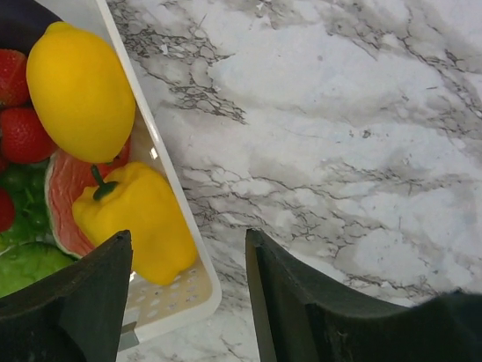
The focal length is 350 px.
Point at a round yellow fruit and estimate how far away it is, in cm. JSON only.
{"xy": [82, 98], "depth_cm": 20.1}
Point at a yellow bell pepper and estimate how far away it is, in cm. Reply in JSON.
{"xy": [135, 199], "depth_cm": 22.6}
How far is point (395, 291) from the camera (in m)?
0.304
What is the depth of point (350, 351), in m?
0.050
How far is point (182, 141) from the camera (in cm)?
29.6
